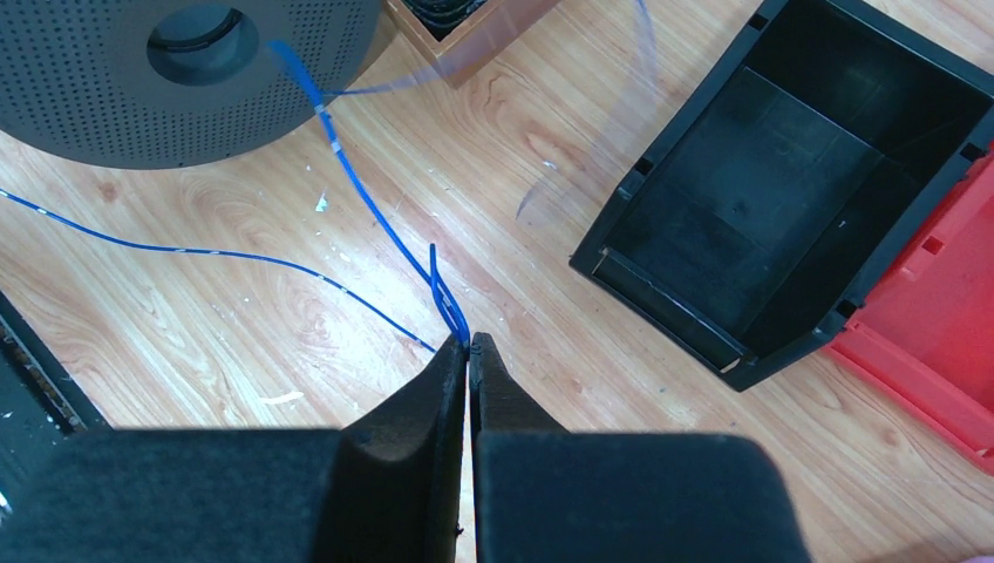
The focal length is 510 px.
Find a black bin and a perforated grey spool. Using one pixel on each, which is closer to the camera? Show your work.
Black bin: at (768, 208), depth ≈ 30.8 cm
Perforated grey spool: at (92, 106), depth ≈ 25.0 cm
Comparison: 25.0 < 30.8
Closer: perforated grey spool
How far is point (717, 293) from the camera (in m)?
0.309
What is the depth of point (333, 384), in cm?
34.3
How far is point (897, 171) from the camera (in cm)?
27.0
